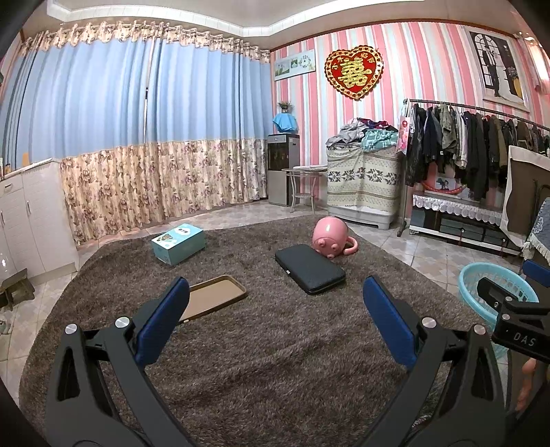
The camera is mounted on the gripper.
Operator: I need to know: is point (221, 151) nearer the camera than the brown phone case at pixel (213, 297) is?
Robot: No.
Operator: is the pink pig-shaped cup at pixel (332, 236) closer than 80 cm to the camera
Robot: Yes.
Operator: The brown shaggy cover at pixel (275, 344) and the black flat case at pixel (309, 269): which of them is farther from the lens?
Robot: The black flat case.
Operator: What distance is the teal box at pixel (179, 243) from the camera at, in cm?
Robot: 41.4 cm.
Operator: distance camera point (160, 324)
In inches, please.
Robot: 2.7 in.
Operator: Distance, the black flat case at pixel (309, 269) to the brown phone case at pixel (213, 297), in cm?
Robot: 17.6 cm.
